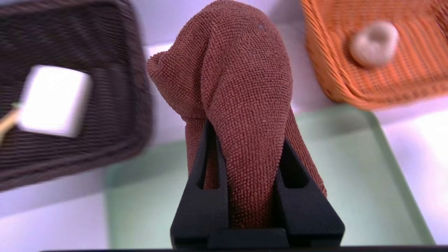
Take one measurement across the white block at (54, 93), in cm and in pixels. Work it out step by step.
Real span ~ 8.9 cm
Edges: (48, 134), (59, 67)
Span in the image = sqrt((59 - 48)**2 + (134 - 67)**2) = 68 px
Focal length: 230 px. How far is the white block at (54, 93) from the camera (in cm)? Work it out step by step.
Depth = focal length * real span / span in the image = 230 * 8.9 / 68 = 30.1 cm
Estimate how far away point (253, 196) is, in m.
0.081
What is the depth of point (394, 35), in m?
0.300
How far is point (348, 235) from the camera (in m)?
0.283
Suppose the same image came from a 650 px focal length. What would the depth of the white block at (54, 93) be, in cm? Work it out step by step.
Depth = focal length * real span / span in the image = 650 * 8.9 / 68 = 85.1 cm
